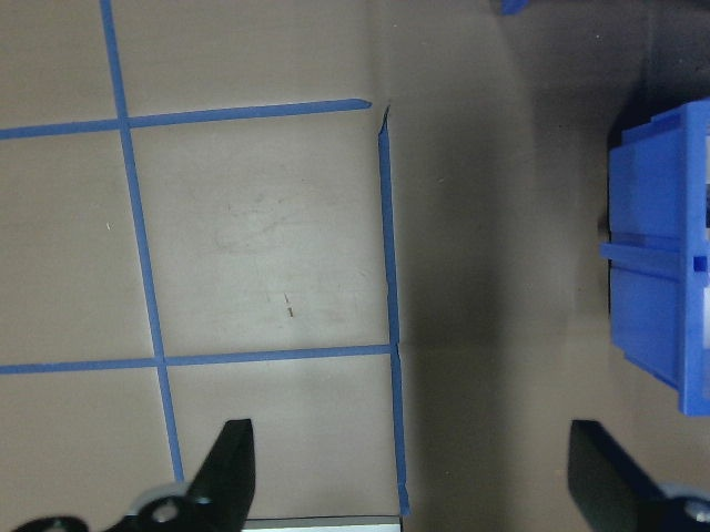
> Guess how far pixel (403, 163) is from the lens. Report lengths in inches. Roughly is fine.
It's about 19 in away.
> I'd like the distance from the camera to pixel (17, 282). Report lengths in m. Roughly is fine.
Estimated at 0.51 m.
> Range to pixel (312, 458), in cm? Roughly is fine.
Its depth is about 54 cm.
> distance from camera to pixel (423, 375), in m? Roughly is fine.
It's 0.52 m away.
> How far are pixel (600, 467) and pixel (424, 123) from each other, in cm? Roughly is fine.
About 39 cm apart.
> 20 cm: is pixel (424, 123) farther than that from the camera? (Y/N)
Y
